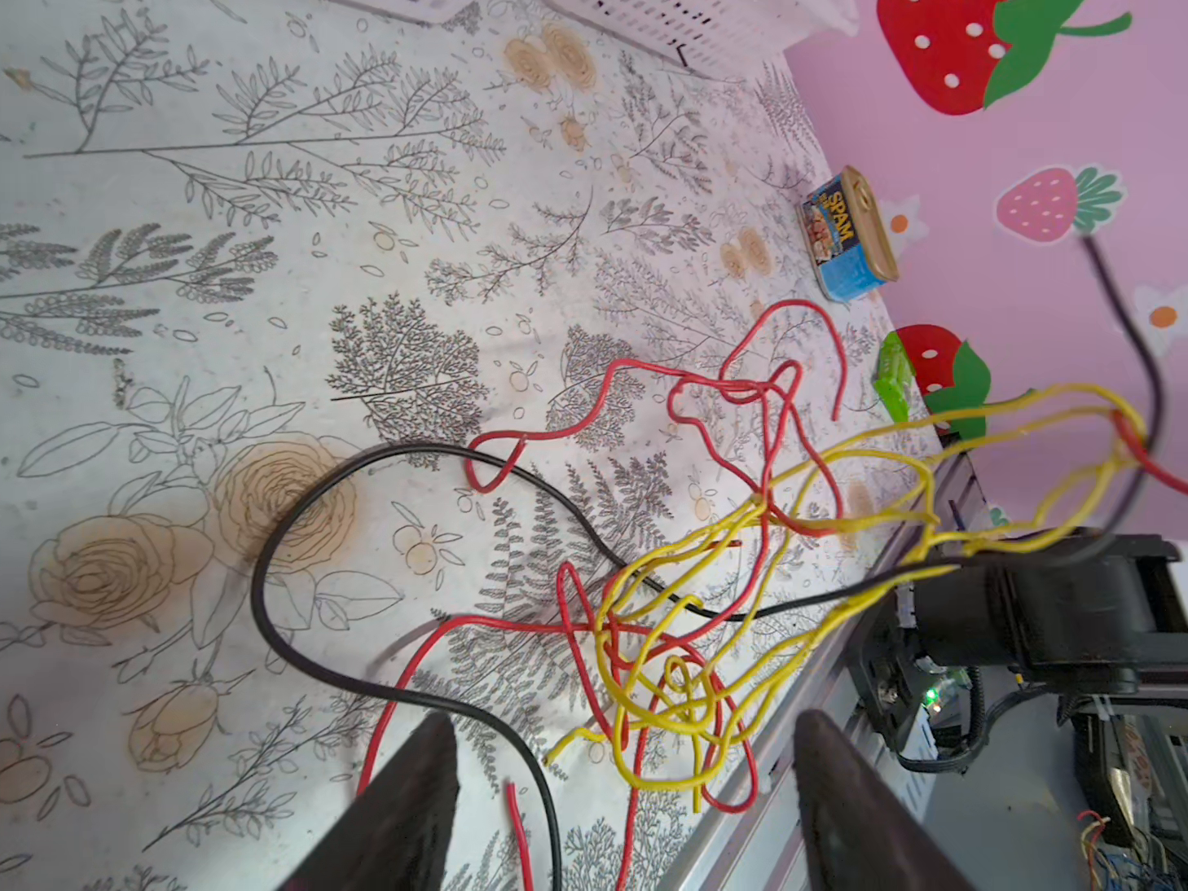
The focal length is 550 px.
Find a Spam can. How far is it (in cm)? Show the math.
Pixel: (840, 213)
Edge pixels: (828, 182), (865, 294)
Apparent span = √((865 - 828)² + (294 - 182)²) = 118 px
Physical span ≈ 9.7 cm
Depth = focal length × physical span / apparent span = 550 × 9.7 / 118 = 45.2 cm
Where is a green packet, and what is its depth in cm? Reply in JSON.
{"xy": [894, 373], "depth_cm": 51.9}
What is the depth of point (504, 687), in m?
0.20
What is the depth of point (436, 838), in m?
0.08
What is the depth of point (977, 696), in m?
0.44
